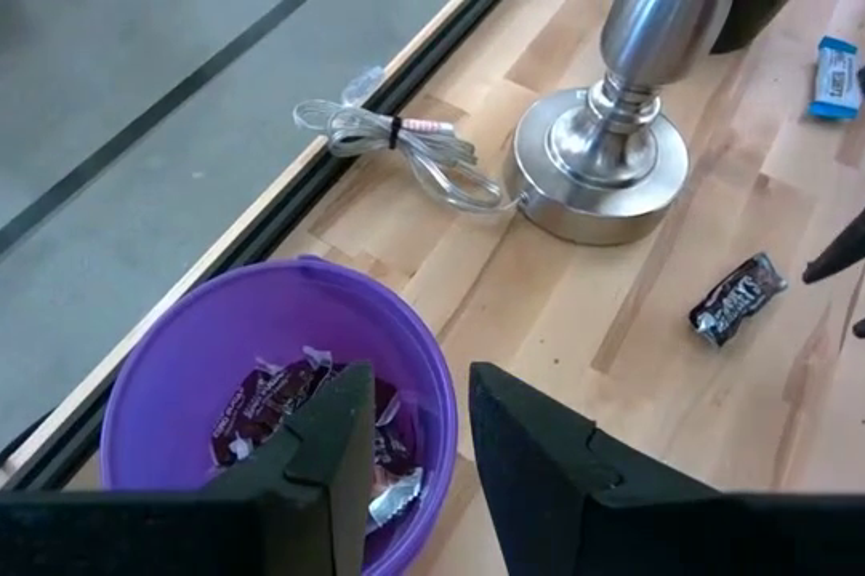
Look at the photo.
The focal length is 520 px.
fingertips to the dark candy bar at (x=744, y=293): 13.0 in
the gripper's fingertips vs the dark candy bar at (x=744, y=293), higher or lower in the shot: lower
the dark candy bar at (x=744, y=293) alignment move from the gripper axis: 9.2 in right; 2.4 in down
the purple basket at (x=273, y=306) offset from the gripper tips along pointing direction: 6.0 in
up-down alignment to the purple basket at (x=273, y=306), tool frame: 1.7 in down
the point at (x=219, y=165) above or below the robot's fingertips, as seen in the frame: above
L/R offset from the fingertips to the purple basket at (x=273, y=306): 2.5 in left
